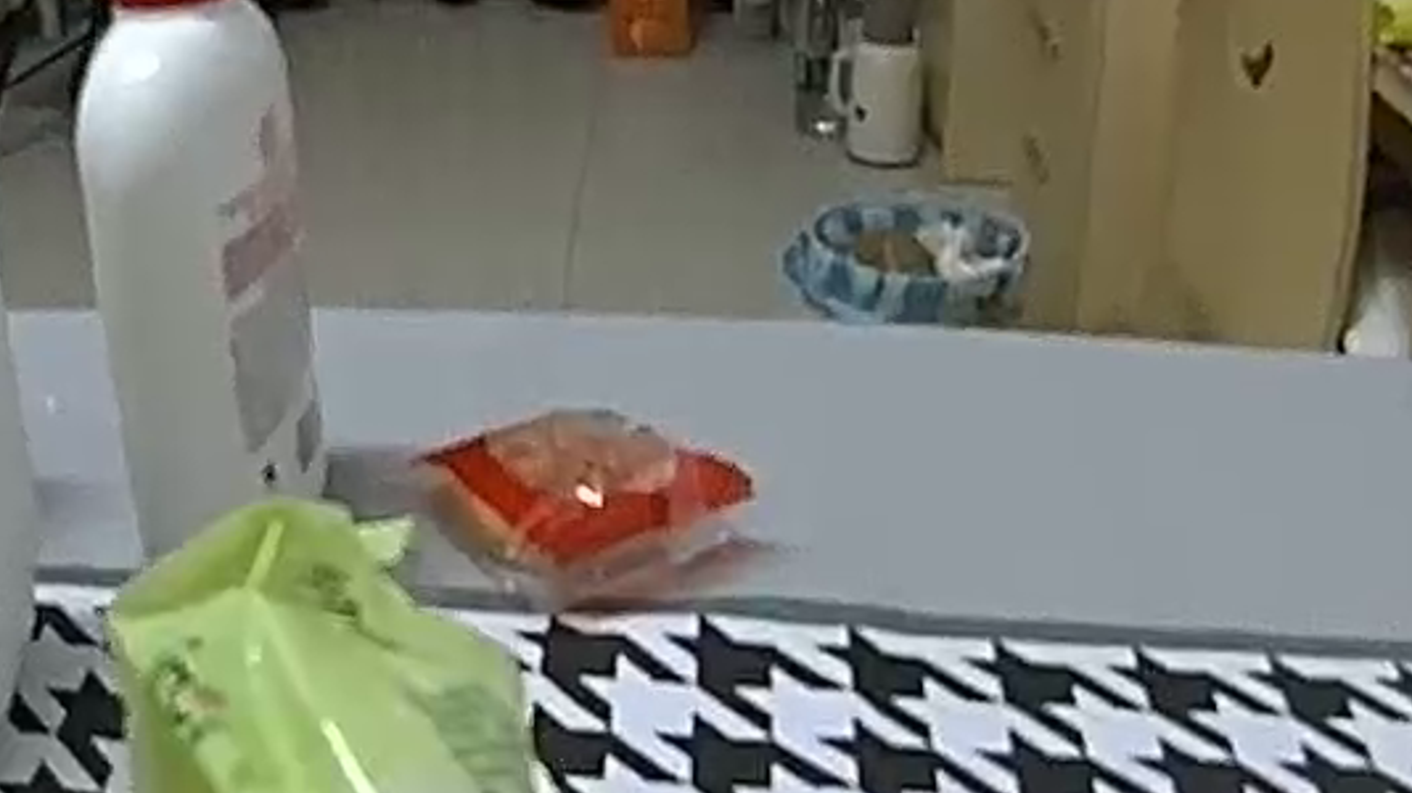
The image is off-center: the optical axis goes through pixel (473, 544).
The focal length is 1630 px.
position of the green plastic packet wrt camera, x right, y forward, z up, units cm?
[-1.1, 12.2, -1.5]

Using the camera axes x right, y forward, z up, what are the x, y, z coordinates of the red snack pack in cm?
[2.6, 39.7, 1.9]

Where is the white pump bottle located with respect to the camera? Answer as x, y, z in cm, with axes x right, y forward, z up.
[-6.1, 35.4, 7.1]

